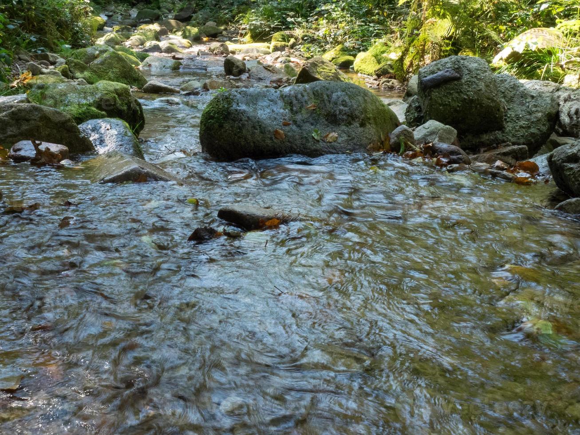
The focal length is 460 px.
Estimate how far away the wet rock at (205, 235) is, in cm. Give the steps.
Edges: (188, 240), (220, 232)
Real size ≈ 21.8 cm
Apparent size = √((220 - 188)² + (240 - 232)²) = 33 px
Depth = focal length · real size / apparent size = 460 · 21.8 / 33 = 303.9 cm
